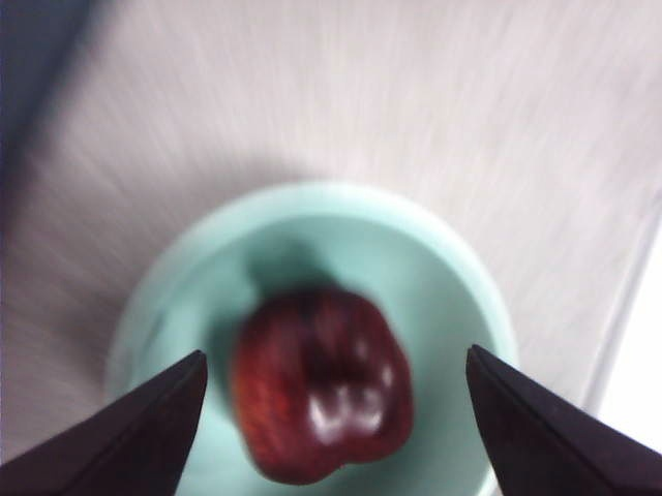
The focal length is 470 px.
For this image, determine the depth of point (131, 269). Around 18.4 cm
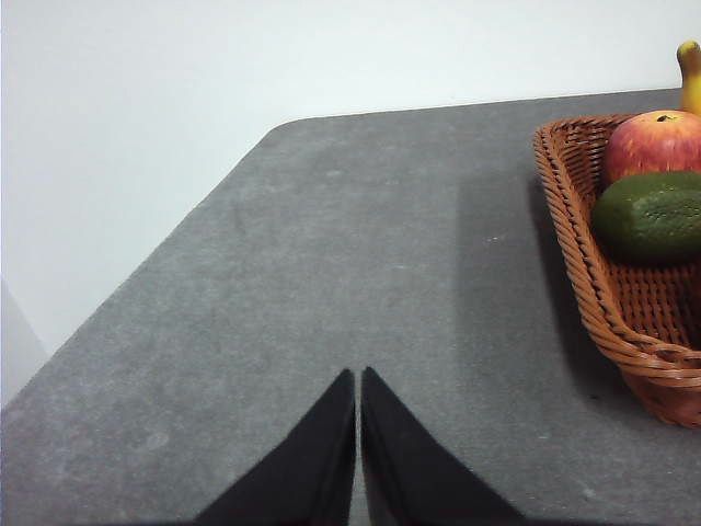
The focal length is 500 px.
For this image, determine the depth of point (448, 403). Around 26.3 cm
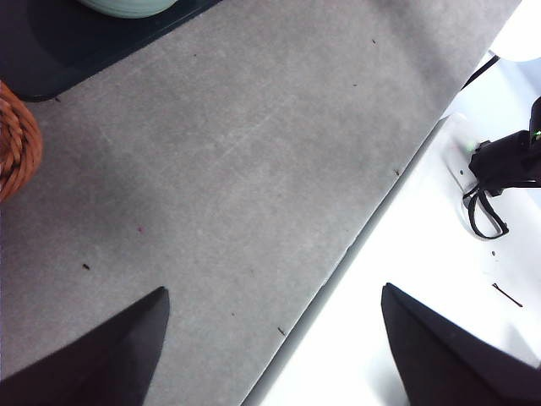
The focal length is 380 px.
For this image, determine the depth of point (402, 163). Around 43.5 cm
